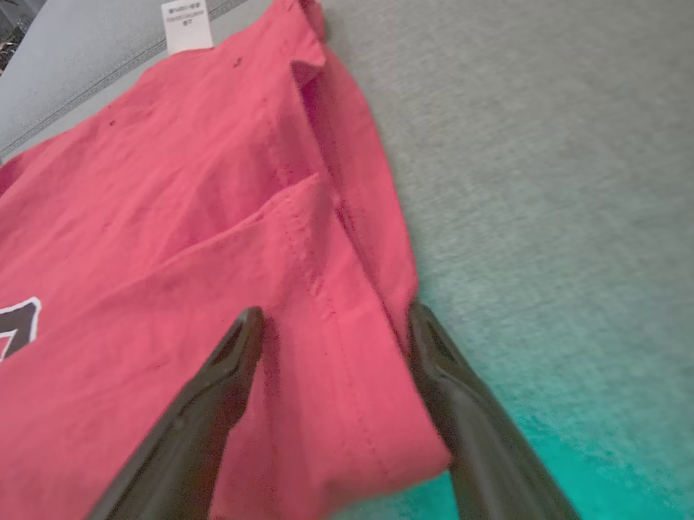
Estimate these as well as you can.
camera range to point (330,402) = 8.6 centimetres.
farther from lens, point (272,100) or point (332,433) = Point (272,100).
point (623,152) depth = 10.4 centimetres.
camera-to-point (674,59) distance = 11.5 centimetres.
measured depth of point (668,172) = 9.7 centimetres.
